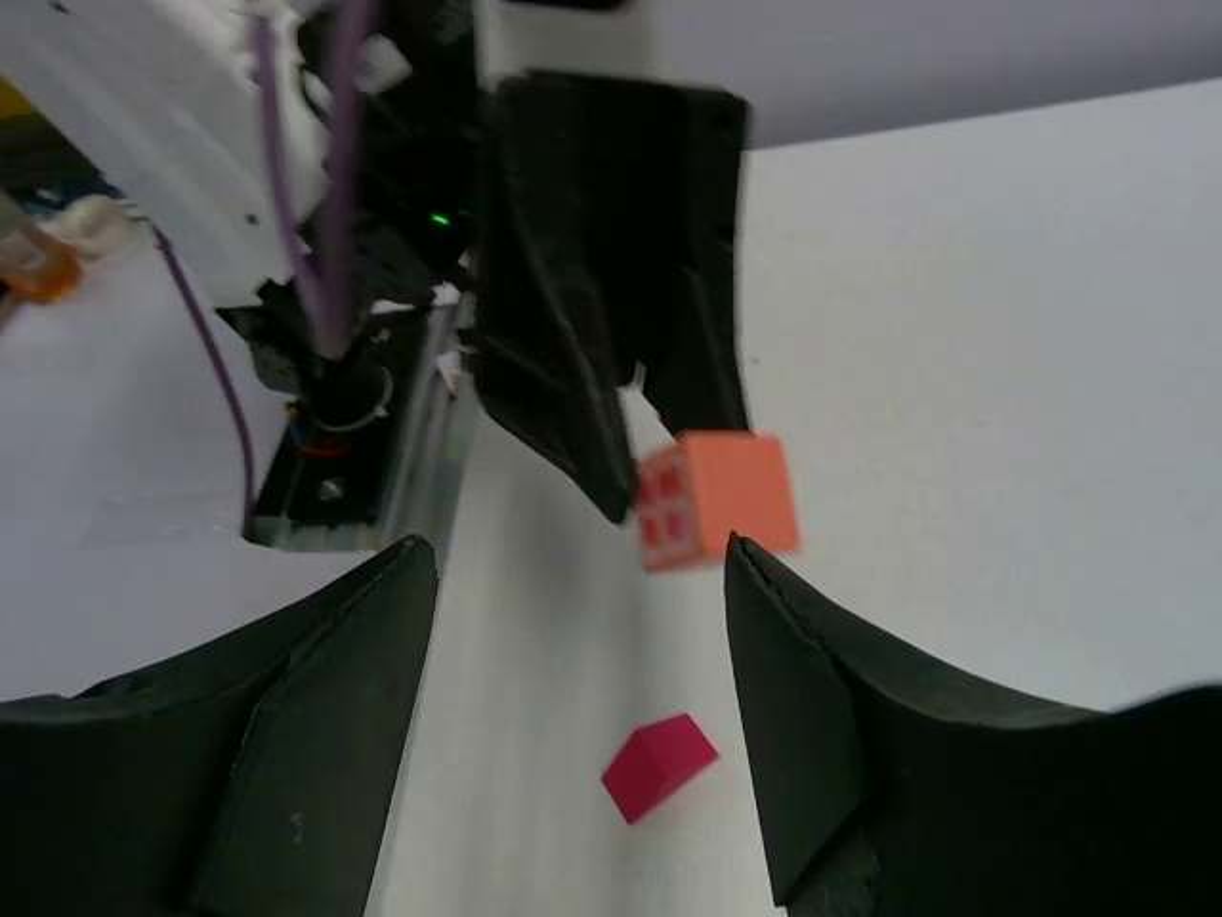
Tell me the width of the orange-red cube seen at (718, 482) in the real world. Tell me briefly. 3.9 cm or so.
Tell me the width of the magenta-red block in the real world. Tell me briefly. 3.3 cm or so.
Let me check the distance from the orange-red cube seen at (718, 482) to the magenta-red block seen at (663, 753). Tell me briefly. About 24.0 cm, straight-line.
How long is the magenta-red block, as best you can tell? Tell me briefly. Somewhere around 5.6 cm.
